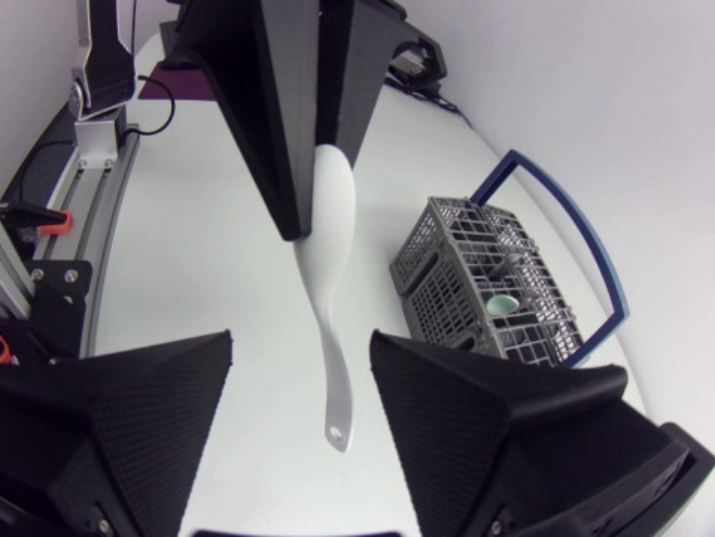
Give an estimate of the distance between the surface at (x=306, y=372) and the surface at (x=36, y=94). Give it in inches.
The distance is about 88.4 inches.

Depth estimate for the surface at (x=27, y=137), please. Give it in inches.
The depth is 44.5 inches.

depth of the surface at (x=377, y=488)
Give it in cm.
Roughly 26.7 centimeters.

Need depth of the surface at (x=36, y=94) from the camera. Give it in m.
Estimated at 1.094 meters.

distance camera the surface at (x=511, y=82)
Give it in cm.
I'd say 80.0 centimeters.

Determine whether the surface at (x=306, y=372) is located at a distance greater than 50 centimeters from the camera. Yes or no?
No.

